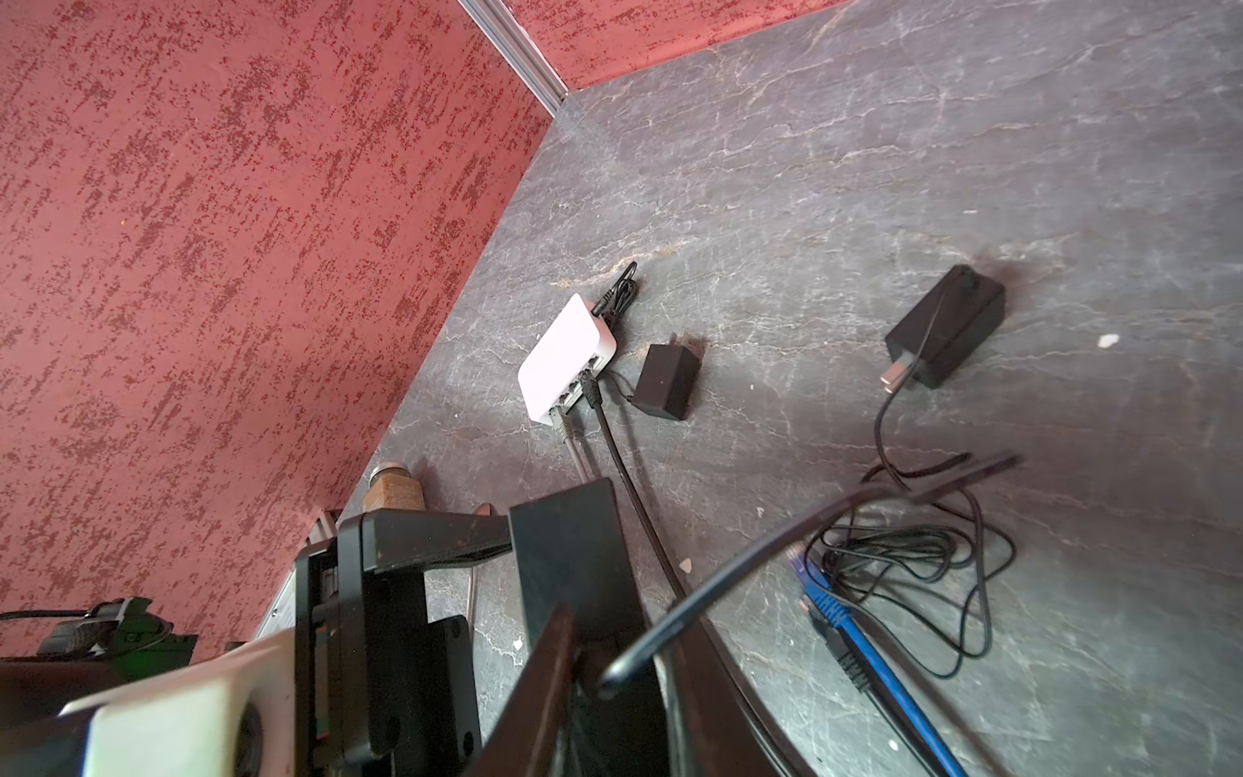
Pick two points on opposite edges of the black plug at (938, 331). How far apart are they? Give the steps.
Actual span ≈ 3.7 cm
Opposite edges: (913, 307), (965, 358)
Span in the image = √((965 - 913)² + (358 - 307)²) = 73 px
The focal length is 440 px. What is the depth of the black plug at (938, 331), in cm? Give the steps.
Distance from the camera = focal length × actual span / span in the image = 440 × 3.7 / 73 = 22.3 cm
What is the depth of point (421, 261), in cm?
67.8
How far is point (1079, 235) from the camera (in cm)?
22.7
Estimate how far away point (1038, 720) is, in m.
0.175
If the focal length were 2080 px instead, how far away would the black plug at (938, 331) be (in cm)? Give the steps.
Distance from the camera = focal length × actual span / span in the image = 2080 × 3.7 / 73 = 105.4 cm
